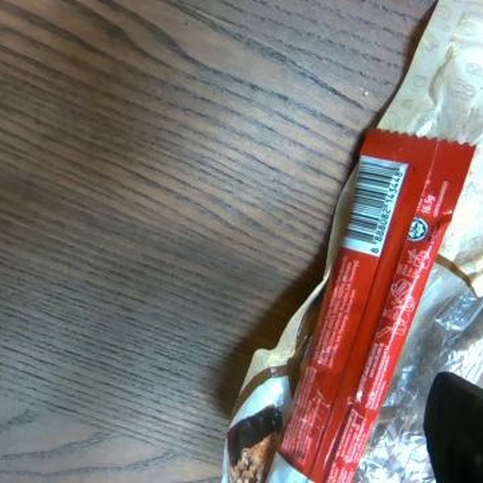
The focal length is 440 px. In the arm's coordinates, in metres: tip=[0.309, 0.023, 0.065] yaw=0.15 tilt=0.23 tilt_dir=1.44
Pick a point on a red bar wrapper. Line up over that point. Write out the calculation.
Red bar wrapper: at (412, 169)
Spot straight below the gripper: (174, 284)
Gap right in the image ≈ 0.079 m
Gap up in the image ≈ 0.046 m
Image right, in the arm's axes = (cos(yaw), sin(yaw)) = (cos(0.15), sin(0.15)) = (0.989, 0.149)
Image up, in the arm's axes = (-sin(yaw), cos(yaw)) = (-0.149, 0.989)
Move = gap right * image right + gap up * image up = 0.079 * (0.989, 0.149) + 0.046 * (-0.149, 0.989) = (0.071, 0.057) m
New position = tip + move = (0.309, 0.023) + (0.071, 0.057) = (0.380, 0.080) m
Distance to move = sqrt(0.071^2 + 0.057^2) = 0.091 m
Lined up already (within 0.02 m)? 0.091 >= 0.02, so no
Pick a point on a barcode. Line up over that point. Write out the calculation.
Barcode: at (380, 173)
Spot straight below the gripper: (174, 284)
Gap right in the image ≈ 0.070 m
Gap up in the image ≈ 0.044 m
Image right, in the arm's axes = (cos(yaw), sin(yaw)) = (cos(0.15), sin(0.15)) = (0.989, 0.149)
Image up, in the arm's axes = (-sin(yaw), cos(yaw)) = (-0.149, 0.989)
Move = gap right * image right + gap up * image up = 0.070 * (0.989, 0.149) + 0.044 * (-0.149, 0.989) = (0.063, 0.054) m
New position = tip + move = (0.309, 0.023) + (0.063, 0.054) = (0.372, 0.077) m
Distance to move = sqrt(0.063^2 + 0.054^2) = 0.083 m
Lined up already (within 0.02 m)? 0.083 >= 0.02, so no
